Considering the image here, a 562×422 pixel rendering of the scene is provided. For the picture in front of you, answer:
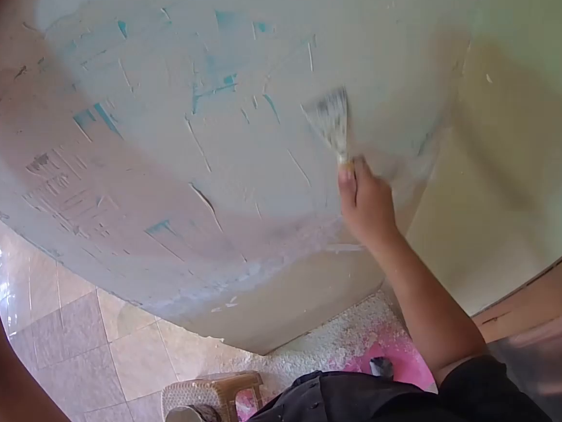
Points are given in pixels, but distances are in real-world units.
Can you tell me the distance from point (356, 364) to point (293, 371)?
1.041ft

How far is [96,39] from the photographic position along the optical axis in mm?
158

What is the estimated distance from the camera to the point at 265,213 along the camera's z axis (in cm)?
43.2

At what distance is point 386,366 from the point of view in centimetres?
123.1

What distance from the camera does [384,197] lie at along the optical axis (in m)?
0.386

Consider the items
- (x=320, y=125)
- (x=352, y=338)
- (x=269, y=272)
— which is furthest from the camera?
(x=352, y=338)

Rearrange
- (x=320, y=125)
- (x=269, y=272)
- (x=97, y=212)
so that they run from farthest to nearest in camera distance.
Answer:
(x=269, y=272) > (x=320, y=125) > (x=97, y=212)

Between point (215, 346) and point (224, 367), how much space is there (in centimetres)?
13.7

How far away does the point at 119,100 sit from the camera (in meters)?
0.206

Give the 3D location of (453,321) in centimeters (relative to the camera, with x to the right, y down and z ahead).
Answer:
(23.0, 15.2, 32.9)

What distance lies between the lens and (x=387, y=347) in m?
1.344

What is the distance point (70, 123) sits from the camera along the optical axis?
0.193 metres

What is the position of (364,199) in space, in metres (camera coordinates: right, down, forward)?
(0.110, -0.015, 0.381)

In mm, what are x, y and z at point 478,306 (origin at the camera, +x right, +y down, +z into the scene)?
(579, 290, 701)

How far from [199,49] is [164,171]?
131mm

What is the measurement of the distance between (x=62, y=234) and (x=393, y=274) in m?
0.415

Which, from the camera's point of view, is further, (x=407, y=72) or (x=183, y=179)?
(x=407, y=72)

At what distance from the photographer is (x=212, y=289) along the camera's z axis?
21.33 inches

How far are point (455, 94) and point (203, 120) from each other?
46.3cm

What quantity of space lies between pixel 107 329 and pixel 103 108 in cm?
191.6

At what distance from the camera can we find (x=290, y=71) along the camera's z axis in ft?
0.890
